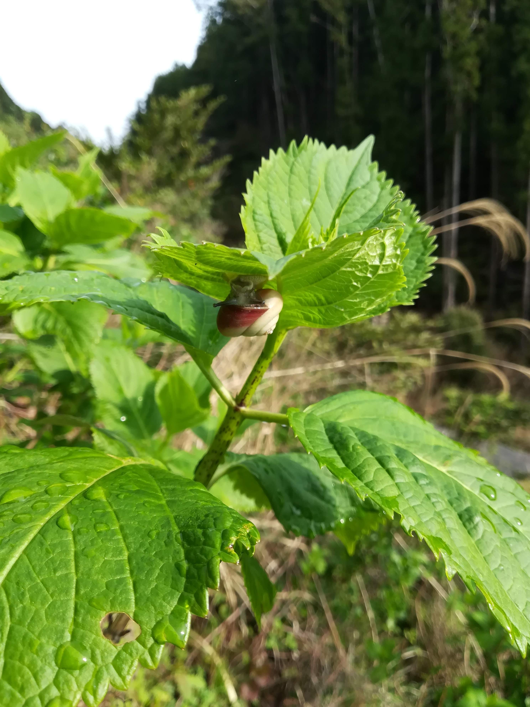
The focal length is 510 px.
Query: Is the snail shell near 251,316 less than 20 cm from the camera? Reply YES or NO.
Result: YES.
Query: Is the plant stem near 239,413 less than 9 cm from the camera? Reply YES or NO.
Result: NO.
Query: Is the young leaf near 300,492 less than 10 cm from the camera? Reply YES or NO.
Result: NO.
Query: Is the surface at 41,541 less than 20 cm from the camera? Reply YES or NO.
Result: YES.
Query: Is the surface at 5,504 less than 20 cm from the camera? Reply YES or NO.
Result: YES.
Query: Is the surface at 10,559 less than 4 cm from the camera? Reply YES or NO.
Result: NO.
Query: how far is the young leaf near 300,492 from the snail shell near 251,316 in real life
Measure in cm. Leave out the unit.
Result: 7.3
